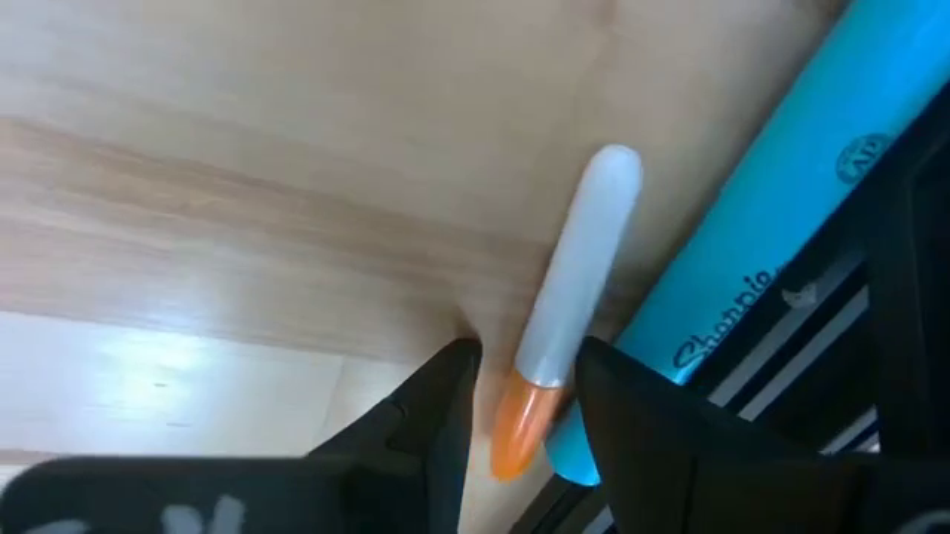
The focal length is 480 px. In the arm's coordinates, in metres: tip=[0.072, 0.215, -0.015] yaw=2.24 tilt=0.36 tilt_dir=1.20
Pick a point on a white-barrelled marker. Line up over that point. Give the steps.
White-barrelled marker: pixel (572, 303)
Spot straight below the gripper: (524, 351)
Offset right in the image ≈ 0.006 m
Offset up in the image ≈ 0.019 m
Image right, in the arm's axes = (cos(yaw), sin(yaw)) = (cos(2.24), sin(2.24)) = (-0.620, 0.784)
Image up, in the arm's axes = (-sin(yaw), cos(yaw)) = (-0.784, -0.620)
Move = offset right * image right + offset up * image up = 0.006 * (-0.620, 0.784) + 0.019 * (-0.784, -0.620) = (-0.019, -0.007) m
Goal = tip + move = (0.072, 0.215) + (-0.019, -0.007) = (0.053, 0.208) m
Distance to move = sqrt((-0.019)^2 + (-0.007)^2) = 0.02025 m
Already lined up (within 0.02 m)? 0.02025 >= 0.02, so no
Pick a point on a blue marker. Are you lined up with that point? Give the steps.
Blue marker: pixel (742, 254)
Spot straight below the gripper: (524, 351)
Offset right in the image ≈ 0.034 m
Offset up in the image ≈ 0.033 m
Image right, in the arm's axes = (cos(yaw), sin(yaw)) = (cos(2.24), sin(2.24)) = (-0.620, 0.784)
Image up, in the arm's axes = (-sin(yaw), cos(yaw)) = (-0.784, -0.620)
Move = offset right * image right + offset up * image up = 0.034 * (-0.620, 0.784) + 0.033 * (-0.784, -0.620) = (-0.047, 0.006) m
Goal = tip + move = (0.072, 0.215) + (-0.047, 0.006) = (0.025, 0.221) m
Distance to move = sqrt((-0.047)^2 + 0.006^2) = 0.047 m
Lined up (within 0.02 m)? 0.047 >= 0.02, so no
